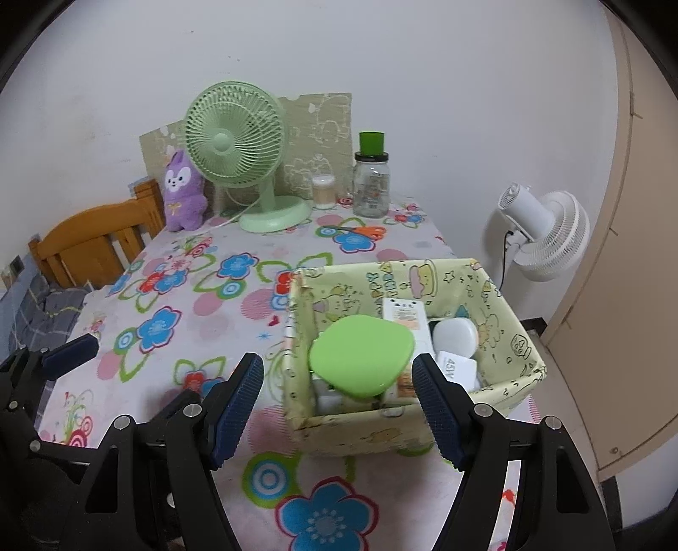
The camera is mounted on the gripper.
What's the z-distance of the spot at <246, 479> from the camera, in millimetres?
Looks like 183 millimetres.

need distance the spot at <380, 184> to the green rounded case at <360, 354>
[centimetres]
About 41.9 centimetres, straight-line.

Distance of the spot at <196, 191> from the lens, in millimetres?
Its depth is about 552 millimetres.

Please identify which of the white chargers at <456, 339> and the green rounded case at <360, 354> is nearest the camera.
That's the green rounded case.

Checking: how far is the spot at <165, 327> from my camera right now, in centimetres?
About 33.0 centimetres from the camera.

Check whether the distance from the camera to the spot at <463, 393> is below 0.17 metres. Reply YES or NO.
YES

